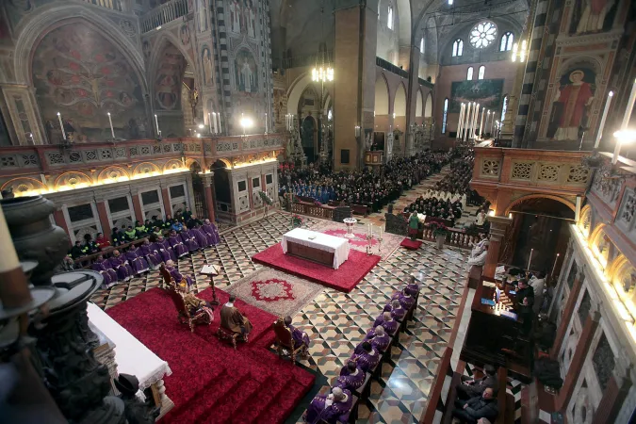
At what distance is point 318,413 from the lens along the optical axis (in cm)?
557

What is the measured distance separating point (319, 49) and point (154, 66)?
14711mm

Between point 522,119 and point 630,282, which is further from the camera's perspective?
point 522,119

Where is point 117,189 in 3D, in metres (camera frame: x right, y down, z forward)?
(-8.50, -0.94, 12.87)

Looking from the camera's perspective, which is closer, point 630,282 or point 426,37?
point 630,282

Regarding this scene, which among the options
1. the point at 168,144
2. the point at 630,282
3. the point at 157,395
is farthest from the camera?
the point at 168,144

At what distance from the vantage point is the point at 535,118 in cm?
834

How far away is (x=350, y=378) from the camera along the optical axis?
19.5ft

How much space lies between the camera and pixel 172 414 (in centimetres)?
568

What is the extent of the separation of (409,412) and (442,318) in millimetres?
3339

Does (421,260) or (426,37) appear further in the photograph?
(426,37)

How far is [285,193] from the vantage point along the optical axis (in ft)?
62.0

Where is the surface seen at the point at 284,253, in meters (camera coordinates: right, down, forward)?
(-1.43, 1.77, 12.83)

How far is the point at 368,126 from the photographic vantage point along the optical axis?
85.4 ft

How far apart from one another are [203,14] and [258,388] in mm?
17058

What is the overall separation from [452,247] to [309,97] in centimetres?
2449

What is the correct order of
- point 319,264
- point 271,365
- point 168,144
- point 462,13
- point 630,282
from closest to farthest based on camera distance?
point 630,282
point 271,365
point 319,264
point 168,144
point 462,13

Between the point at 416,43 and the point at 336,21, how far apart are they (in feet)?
43.4

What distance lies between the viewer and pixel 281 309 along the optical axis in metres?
9.32

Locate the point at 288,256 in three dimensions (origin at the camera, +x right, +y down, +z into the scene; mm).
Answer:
(-1211, 1855, 12594)

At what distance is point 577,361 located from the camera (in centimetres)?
570

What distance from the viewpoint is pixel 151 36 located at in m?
18.5

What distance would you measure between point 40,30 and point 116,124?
5.44 meters
